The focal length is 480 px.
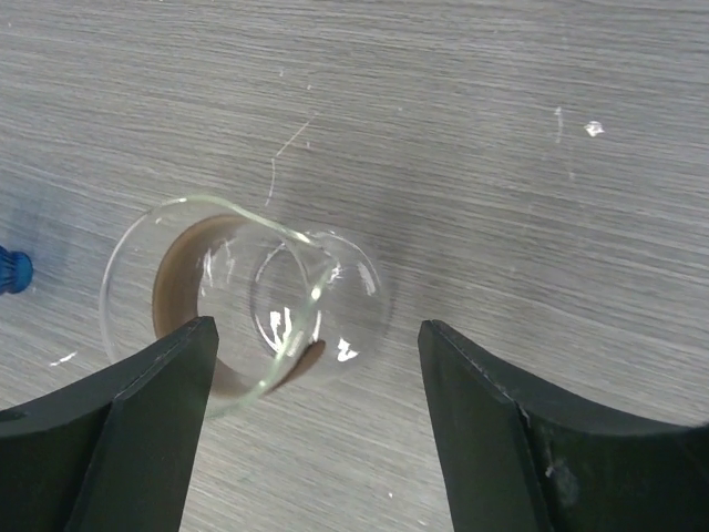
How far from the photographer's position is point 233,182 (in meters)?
0.296

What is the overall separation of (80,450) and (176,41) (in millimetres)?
313

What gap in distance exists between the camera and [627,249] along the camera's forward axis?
24.5cm

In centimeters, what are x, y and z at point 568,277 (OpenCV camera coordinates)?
(10.9, 0.6, 25.0)

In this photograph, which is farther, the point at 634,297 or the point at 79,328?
the point at 79,328

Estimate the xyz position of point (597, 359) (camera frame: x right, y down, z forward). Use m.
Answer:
(0.121, 0.047, 0.245)

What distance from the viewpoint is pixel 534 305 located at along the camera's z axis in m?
0.253

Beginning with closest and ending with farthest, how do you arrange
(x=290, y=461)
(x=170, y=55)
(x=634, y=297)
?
(x=634, y=297) < (x=290, y=461) < (x=170, y=55)

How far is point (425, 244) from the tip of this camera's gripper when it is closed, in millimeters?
133

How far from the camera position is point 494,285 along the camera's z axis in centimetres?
25.8

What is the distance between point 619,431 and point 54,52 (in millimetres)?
413

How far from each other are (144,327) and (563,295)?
0.819 feet

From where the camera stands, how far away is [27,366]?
1.060 feet

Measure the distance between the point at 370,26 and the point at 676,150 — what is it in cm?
17.5

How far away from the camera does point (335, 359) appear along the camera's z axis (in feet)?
0.899

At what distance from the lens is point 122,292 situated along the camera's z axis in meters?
0.308

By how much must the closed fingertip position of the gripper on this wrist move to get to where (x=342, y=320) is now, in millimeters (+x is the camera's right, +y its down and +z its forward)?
(5, 11, 126)

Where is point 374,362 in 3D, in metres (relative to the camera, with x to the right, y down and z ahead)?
(0.011, 0.054, 0.269)

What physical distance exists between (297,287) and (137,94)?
17.6 centimetres

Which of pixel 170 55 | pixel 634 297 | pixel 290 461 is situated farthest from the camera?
pixel 170 55

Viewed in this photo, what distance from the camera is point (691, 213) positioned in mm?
240

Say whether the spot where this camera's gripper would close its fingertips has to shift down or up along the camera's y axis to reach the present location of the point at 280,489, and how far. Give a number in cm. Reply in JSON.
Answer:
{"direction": "down", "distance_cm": 11.1}

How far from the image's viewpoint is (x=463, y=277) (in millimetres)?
262

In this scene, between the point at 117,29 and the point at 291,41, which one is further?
the point at 117,29

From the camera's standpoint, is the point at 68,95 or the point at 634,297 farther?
the point at 68,95

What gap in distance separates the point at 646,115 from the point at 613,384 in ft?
0.442

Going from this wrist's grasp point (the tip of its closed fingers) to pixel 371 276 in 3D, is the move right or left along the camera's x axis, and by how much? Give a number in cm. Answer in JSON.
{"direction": "right", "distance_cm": 2.2}
